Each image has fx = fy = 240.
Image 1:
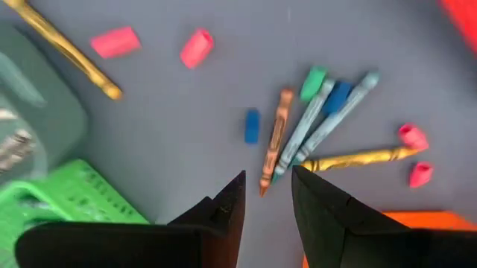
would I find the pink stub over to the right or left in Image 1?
Left
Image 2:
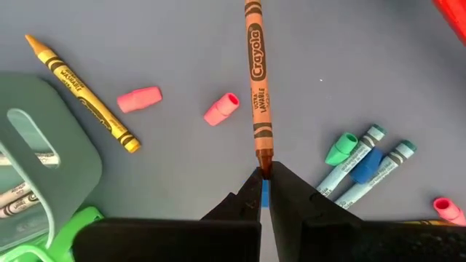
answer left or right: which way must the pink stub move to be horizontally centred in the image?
Right
